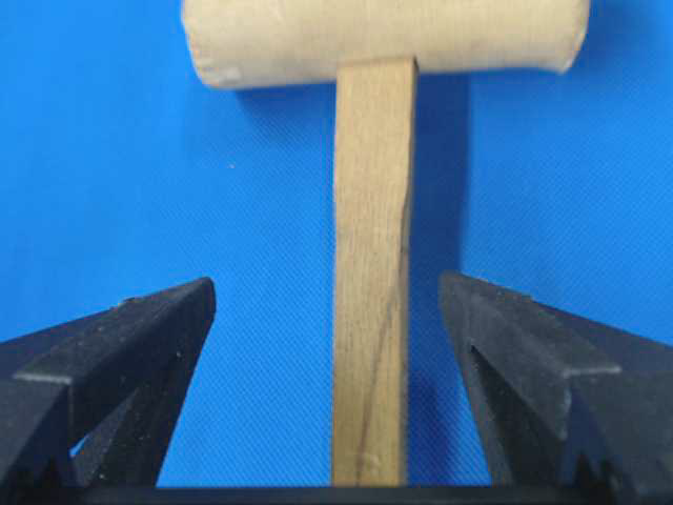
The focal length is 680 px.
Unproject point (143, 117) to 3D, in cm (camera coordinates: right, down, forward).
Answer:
(-6.9, -5.3, 24.8)

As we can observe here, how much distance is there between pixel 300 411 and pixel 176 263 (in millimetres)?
65

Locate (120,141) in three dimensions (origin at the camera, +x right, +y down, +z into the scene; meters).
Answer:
(-0.077, -0.044, 0.248)

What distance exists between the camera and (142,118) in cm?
24.8

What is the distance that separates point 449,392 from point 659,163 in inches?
3.53

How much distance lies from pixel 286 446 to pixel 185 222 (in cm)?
8.2

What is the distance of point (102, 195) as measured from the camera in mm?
242

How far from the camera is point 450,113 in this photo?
21.7 centimetres

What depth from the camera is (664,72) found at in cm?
20.3

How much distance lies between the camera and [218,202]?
22.5cm

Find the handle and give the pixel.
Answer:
[369, 275]

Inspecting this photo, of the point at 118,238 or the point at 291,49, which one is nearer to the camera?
the point at 291,49

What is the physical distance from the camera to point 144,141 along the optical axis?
0.244 meters

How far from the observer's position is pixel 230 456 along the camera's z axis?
19.6cm

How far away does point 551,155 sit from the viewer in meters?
0.205

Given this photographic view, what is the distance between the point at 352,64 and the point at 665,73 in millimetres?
94

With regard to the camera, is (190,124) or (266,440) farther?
(190,124)
